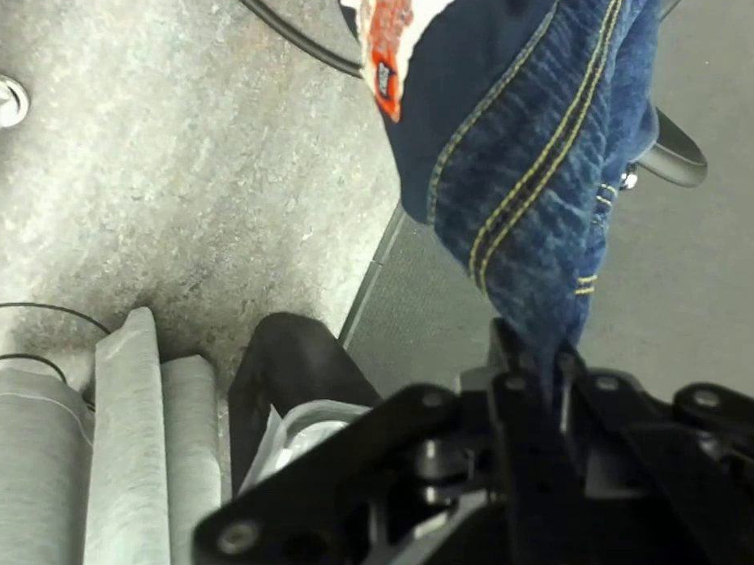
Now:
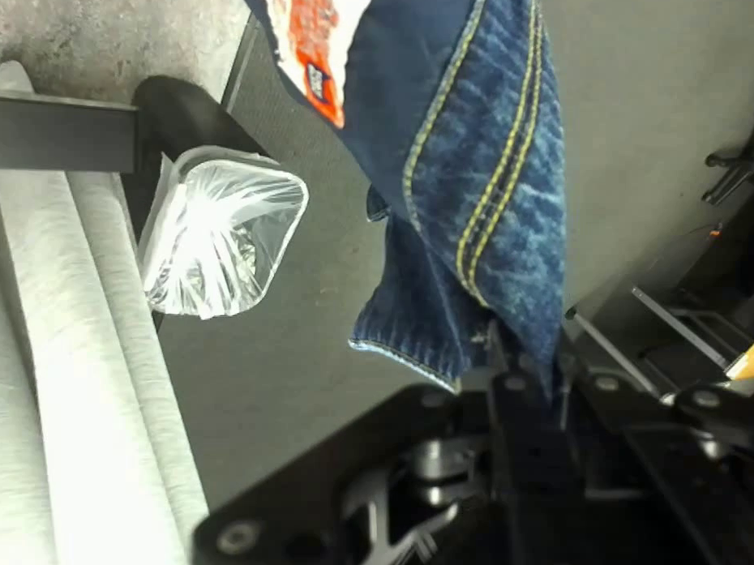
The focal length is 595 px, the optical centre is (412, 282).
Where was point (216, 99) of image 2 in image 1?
[334, 333]
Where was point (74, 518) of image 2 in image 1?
out of view
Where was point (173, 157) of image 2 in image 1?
[281, 412]
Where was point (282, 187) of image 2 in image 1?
hidden
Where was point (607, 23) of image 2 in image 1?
[752, 243]
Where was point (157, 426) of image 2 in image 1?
out of view
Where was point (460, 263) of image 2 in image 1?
moved
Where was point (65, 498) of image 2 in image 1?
out of view
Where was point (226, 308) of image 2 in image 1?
out of view
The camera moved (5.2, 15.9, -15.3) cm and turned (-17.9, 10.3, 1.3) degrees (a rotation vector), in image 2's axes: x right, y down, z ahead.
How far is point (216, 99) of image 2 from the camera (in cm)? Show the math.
In image 1: (334, 333)
Lens distortion: small
Corrected for the turn = (334, 333) rotated by (17.9, -10.3, -1.3) degrees = (216, 145)
Parallax in y = 145 − 99 = 46 px
Pixels from centre = 145 − 282 = -137 px
Depth = (focal length × move down − pixels from centre × move ahead) ÷ parallax = (595 × 15.9 − (-137) × (-15.3)) ÷ 46 = (9460.5 − 2096.1) ÷ 46 = 7364.4 ÷ 46 = 160.1 cm
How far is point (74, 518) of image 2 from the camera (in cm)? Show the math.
In image 1: out of view, so can't triangulate
Depth ≈ 68.0 cm
